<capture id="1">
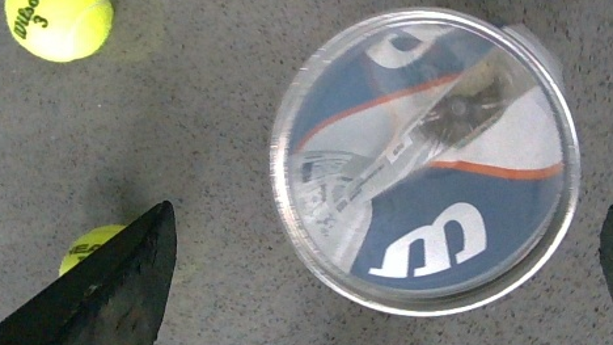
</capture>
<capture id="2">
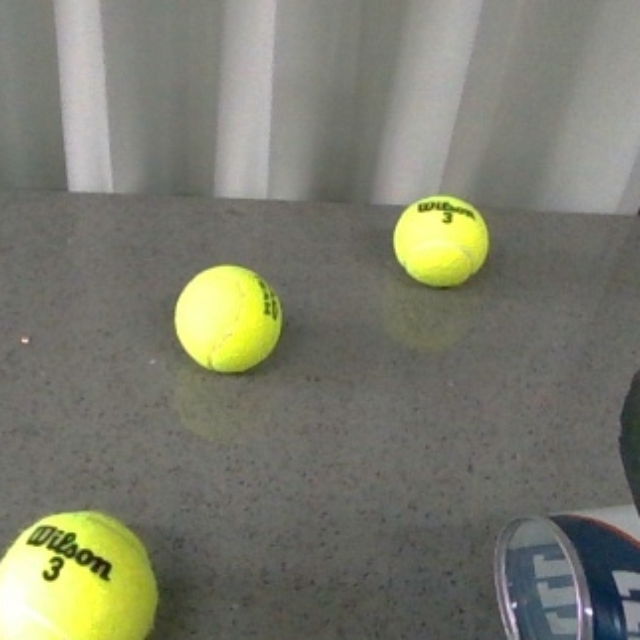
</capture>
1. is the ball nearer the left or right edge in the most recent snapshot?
Left.
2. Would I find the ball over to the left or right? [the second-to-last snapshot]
Left.
